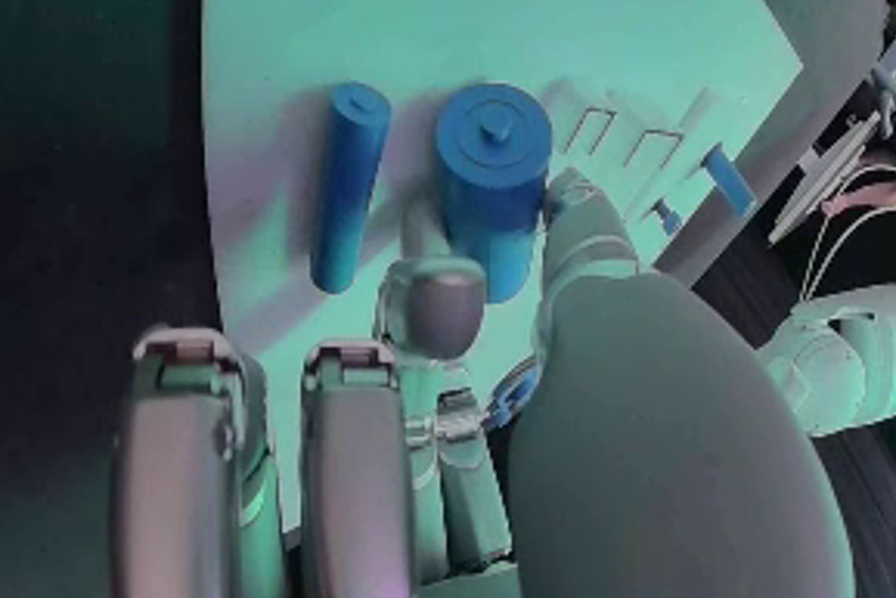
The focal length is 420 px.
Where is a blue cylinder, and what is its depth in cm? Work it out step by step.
Position in the image: (348, 184)
Edges: (333, 293), (363, 85)
Span in the image = sqrt((363 - 333)**2 + (293 - 85)**2) = 210 px
Actual span ~ 5.0 cm
Distance from the camera = focal length * actual span / span in the image = 420 * 5.0 / 210 = 10.0 cm
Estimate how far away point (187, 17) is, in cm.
5.7
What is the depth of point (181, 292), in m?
0.098
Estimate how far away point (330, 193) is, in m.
0.096
